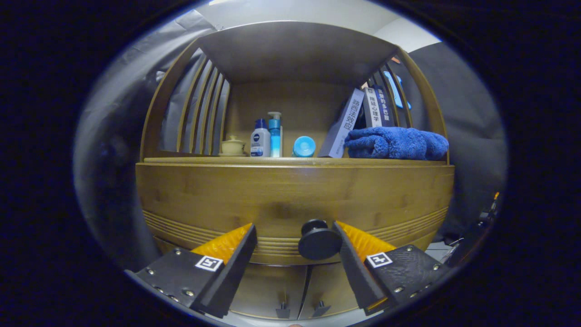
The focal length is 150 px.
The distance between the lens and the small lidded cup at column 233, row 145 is 40 cm.
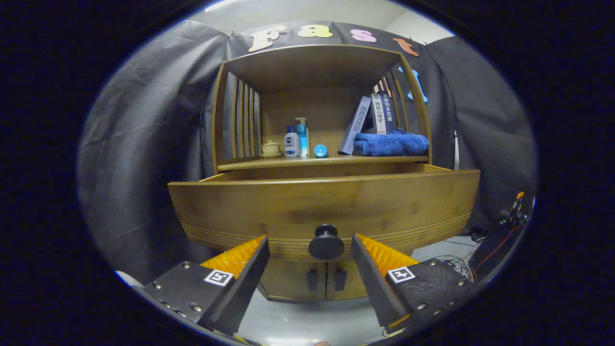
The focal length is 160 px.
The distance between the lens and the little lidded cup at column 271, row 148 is 58 cm.
